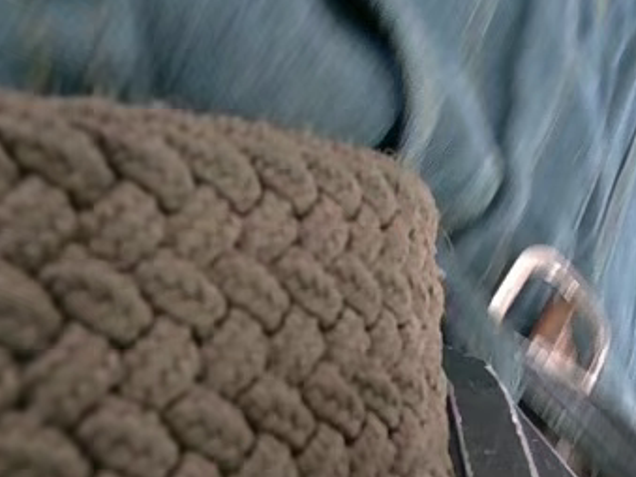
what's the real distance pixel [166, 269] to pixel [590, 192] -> That's roughly 212 mm.
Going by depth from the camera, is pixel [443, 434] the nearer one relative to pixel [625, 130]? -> Yes.
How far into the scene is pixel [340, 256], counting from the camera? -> I'd estimate 62 mm.
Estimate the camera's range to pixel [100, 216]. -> Depth: 53 mm.
